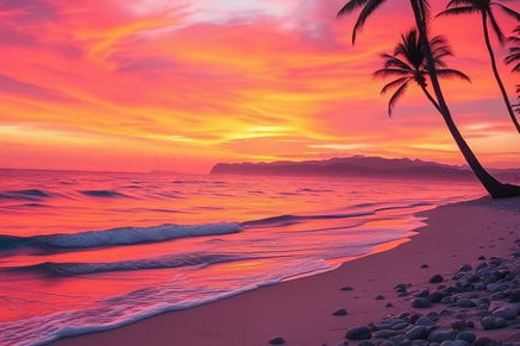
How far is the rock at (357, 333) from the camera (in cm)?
409.0
